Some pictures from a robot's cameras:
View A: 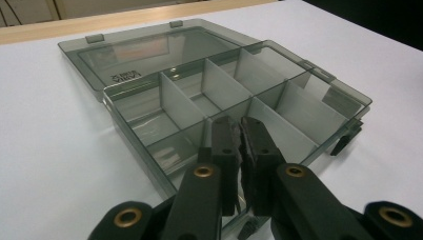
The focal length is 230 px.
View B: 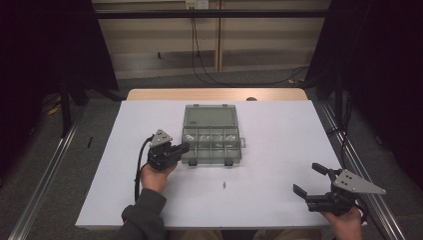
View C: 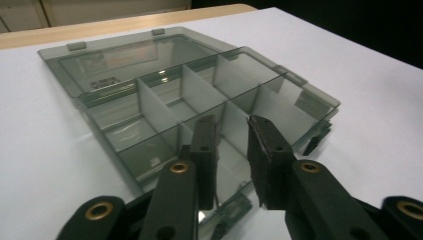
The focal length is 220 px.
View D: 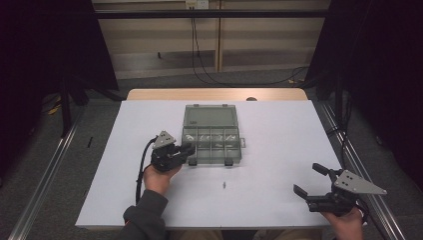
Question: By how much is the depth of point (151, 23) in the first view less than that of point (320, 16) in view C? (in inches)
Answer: 19.0 in.

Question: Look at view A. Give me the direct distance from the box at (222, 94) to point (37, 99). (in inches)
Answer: 6.7 in.

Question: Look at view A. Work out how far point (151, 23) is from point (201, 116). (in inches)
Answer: 9.4 in.

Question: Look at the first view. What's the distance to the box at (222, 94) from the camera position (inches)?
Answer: 8.5 in.

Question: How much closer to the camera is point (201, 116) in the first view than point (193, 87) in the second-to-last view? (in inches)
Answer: 1.9 in.

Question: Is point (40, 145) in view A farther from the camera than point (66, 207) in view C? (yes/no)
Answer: Yes.

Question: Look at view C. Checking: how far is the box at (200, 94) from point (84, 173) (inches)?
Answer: 4.6 in.

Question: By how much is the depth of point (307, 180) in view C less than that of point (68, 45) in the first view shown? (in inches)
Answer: 7.8 in.

